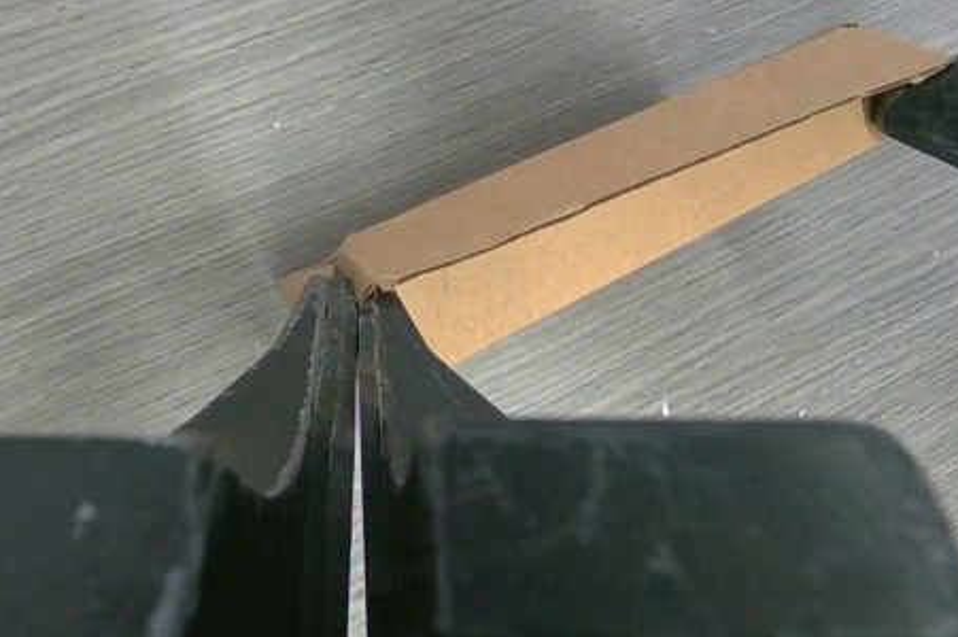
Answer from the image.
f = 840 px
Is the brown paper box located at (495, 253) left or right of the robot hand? right
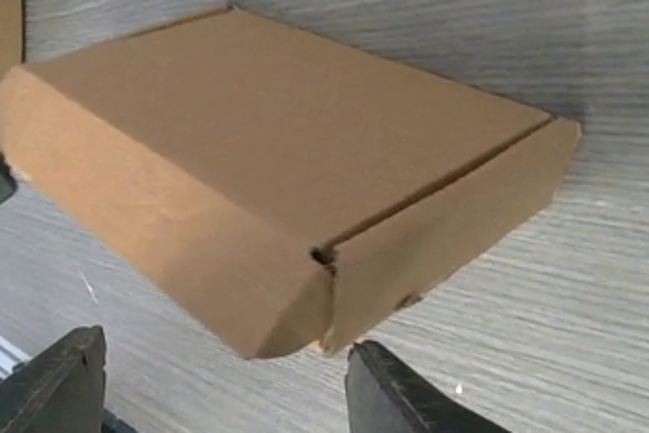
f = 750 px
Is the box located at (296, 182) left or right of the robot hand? right
